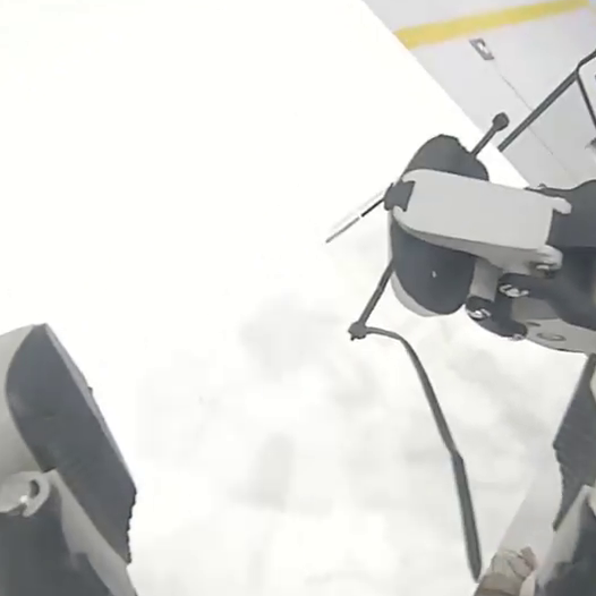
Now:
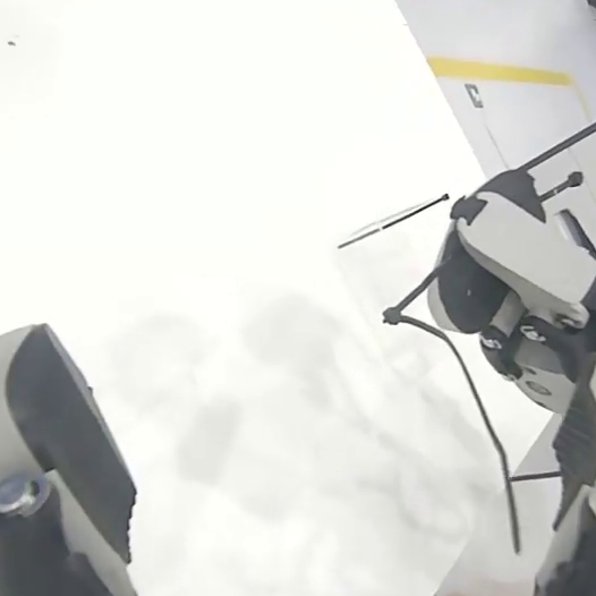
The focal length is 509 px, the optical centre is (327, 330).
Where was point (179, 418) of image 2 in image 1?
[198, 430]
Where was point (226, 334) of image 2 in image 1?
[230, 345]
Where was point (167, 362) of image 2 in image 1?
[177, 381]
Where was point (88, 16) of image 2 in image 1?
[51, 94]
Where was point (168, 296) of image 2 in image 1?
[168, 322]
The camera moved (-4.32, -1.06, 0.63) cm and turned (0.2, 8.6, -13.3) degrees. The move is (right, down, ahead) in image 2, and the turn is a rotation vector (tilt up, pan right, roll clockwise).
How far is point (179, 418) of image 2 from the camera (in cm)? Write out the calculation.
In image 1: (198, 430)
Lens distortion: small
Corrected for the turn = (198, 430) rotated by (-0.2, -8.6, 13.3) degrees = (92, 394)
Disparity in x = 92 − 179 = -87 px
Pixels from centre = 92 − 327 = -235 px
Depth = (focal length × move right − pixels from centre × move ahead) ÷ disparity = (509 × (-4.32) − (-235) × 0.63) ÷ (-87) = (-2198.88 − (-148.05)) ÷ (-87) = -2050.83 ÷ (-87) = 23.6 cm
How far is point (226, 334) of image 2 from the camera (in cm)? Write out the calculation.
In image 1: (230, 345)
Lens distortion: small
Corrected for the turn = (230, 345) rotated by (-0.2, -8.6, 13.3) degrees = (147, 315)
Disparity in x = 147 − 226 = -79 px
Pixels from centre = 147 − 327 = -180 px
Depth = (focal length × move right − pixels from centre × move ahead) ÷ disparity = (509 × (-4.32) − (-180) × 0.63) ÷ (-79) = (-2198.88 − (-113.4)) ÷ (-79) = -2085.48 ÷ (-79) = 26.4 cm
